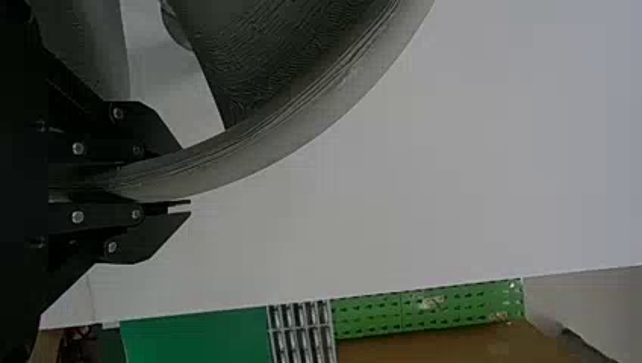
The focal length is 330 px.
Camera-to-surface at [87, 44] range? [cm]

13.4 centimeters.

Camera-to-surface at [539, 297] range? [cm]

135.6 centimeters.

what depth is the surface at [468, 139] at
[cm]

34.6 centimeters.

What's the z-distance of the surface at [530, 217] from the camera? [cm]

35.5 centimeters.

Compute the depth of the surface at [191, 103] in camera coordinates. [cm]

34.5 centimeters.

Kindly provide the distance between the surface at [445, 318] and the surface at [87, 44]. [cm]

144.6 centimeters.

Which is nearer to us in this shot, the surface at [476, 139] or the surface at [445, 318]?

The surface at [476, 139].

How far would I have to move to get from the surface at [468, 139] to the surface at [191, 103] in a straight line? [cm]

29.6 centimeters.

